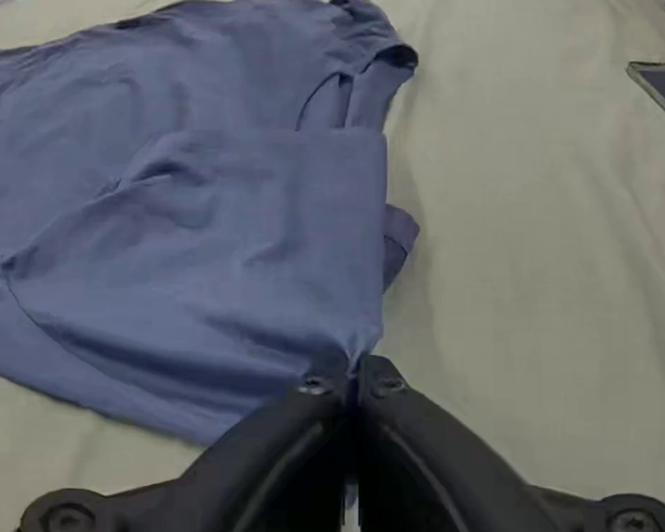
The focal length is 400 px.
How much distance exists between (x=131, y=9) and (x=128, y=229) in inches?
20.37

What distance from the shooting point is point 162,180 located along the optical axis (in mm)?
222

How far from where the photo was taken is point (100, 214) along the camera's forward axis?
0.691 ft

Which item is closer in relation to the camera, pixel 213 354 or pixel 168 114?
pixel 213 354

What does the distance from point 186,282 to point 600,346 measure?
0.191 meters

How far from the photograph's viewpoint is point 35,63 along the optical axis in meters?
0.386

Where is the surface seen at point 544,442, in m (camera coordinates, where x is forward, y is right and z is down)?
(0.139, 0.082, 0.074)

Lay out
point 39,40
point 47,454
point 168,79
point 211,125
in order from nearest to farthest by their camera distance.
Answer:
point 47,454, point 211,125, point 168,79, point 39,40

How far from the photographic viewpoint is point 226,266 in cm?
17.5

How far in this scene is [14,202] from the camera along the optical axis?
24.1 cm

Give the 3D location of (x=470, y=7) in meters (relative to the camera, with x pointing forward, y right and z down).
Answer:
(0.377, 0.159, -0.292)

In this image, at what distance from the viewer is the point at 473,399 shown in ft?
0.506

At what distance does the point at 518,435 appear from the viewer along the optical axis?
14.3 centimetres

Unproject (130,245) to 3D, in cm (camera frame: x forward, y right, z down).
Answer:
(20.5, -11.1, -0.8)

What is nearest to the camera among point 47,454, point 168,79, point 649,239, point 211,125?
point 47,454

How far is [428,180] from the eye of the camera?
0.223 m

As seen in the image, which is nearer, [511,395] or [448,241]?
[511,395]

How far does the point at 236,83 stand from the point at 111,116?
4.38 inches

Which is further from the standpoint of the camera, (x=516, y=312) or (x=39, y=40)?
(x=39, y=40)

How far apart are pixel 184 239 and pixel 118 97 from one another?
203 millimetres

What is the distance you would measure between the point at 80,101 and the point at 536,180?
15.23 inches

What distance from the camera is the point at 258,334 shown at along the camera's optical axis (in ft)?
0.510

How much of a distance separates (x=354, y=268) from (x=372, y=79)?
0.588ft
